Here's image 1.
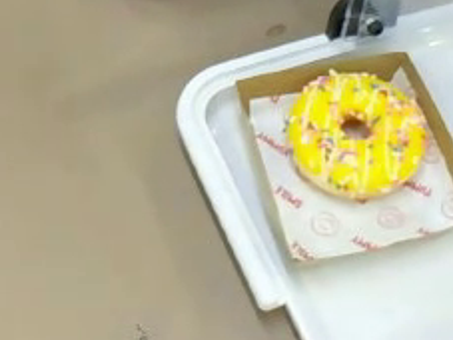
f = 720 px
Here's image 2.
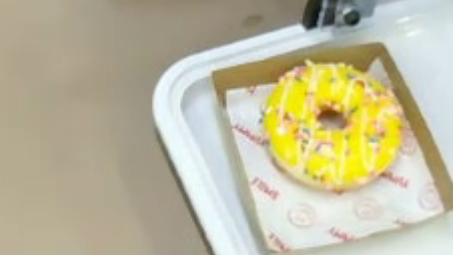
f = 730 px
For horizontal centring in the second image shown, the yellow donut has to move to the left.
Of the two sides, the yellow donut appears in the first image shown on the right.
